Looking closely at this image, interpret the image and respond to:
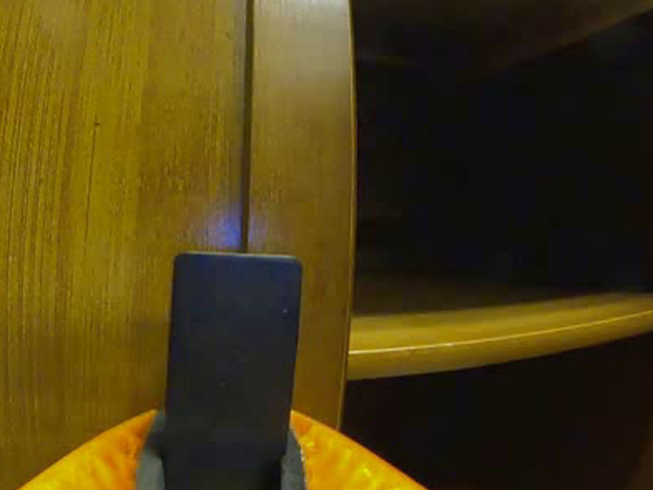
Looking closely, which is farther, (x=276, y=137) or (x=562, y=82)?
(x=562, y=82)

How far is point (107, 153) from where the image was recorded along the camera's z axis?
0.147 meters

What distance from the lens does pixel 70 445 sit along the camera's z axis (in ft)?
0.491

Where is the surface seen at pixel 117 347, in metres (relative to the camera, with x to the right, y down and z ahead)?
(-0.063, 0.038, 0.152)

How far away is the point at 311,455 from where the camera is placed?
12.0 centimetres

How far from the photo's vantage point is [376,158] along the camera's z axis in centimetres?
53.1

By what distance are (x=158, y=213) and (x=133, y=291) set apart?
0.093 ft

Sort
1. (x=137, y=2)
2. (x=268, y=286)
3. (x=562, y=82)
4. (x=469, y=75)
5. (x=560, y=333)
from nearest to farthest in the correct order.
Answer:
(x=268, y=286) < (x=137, y=2) < (x=560, y=333) < (x=562, y=82) < (x=469, y=75)

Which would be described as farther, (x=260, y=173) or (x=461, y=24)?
(x=461, y=24)

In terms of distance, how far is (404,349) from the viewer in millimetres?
195

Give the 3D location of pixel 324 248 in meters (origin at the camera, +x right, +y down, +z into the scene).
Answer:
(0.000, 0.001, 0.167)

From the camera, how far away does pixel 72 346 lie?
0.148 meters

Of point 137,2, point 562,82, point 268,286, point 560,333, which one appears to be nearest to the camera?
point 268,286

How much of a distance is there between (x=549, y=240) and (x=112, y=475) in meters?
0.415

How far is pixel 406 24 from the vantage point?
14.58 inches

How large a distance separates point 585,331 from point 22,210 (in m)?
0.235

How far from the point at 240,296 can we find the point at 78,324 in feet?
0.208

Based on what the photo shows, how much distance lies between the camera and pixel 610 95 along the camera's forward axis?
0.359m

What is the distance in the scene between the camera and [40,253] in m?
0.143

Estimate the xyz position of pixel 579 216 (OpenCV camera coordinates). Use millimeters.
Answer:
(209, -19, 404)

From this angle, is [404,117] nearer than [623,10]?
No

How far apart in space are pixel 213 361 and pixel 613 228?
1.153ft

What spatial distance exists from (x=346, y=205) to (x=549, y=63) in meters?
0.356
